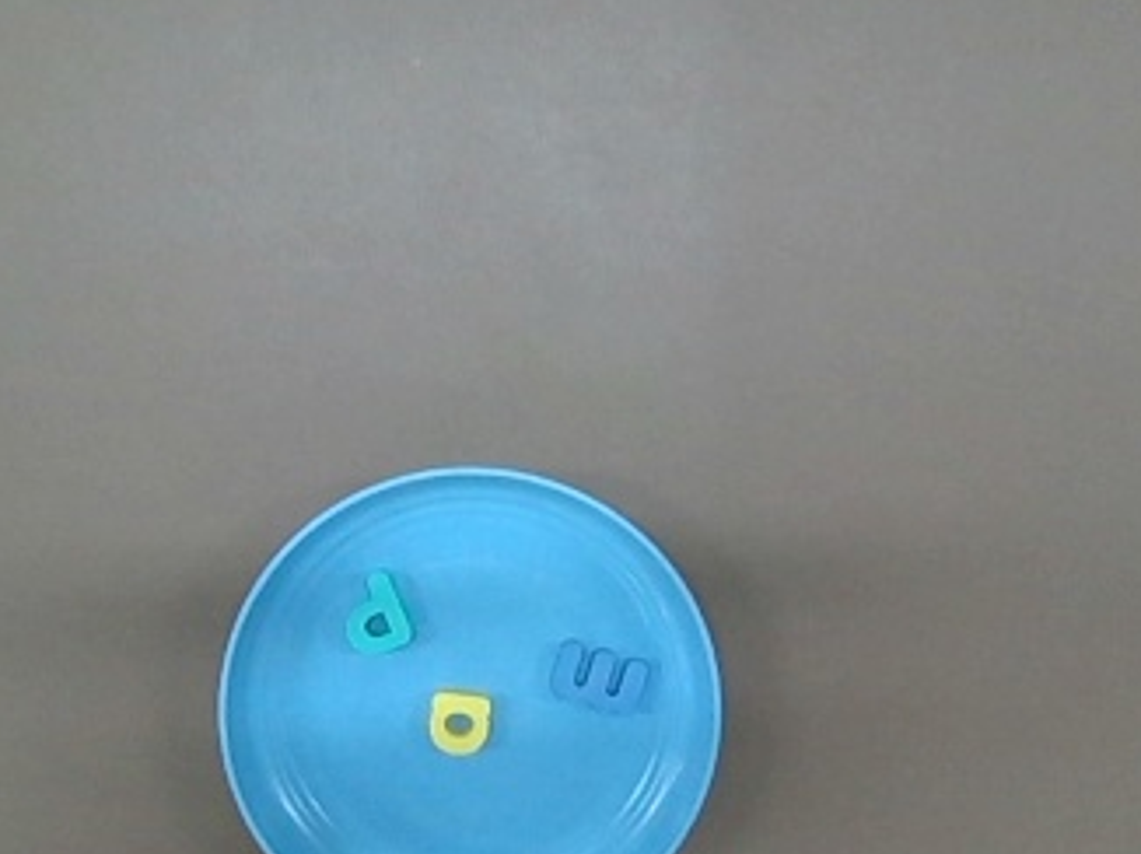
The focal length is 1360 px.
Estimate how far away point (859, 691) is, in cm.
56.2
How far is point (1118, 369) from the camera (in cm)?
55.0
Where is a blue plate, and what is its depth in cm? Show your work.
Pixel: (467, 670)
Endpoints: (222, 712), (719, 712)
Size in pixels = 719 - 222 = 497 px
True size ≈ 19.6 cm
Distance = focal length * true size / size in pixels = 1360 * 19.6 / 497 = 53.6 cm
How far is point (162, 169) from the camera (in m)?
0.533
